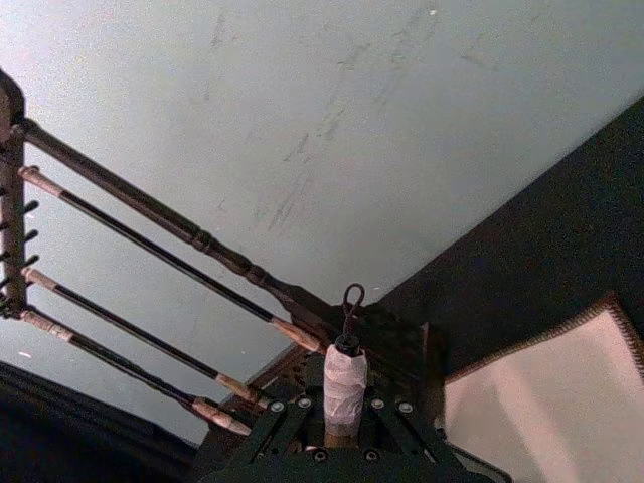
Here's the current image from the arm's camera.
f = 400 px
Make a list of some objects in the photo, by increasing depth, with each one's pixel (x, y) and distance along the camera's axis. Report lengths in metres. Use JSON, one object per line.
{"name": "beige rug", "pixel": [565, 405], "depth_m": 0.201}
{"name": "black stick", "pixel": [318, 317], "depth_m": 0.263}
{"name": "black stick", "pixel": [207, 410], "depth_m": 0.406}

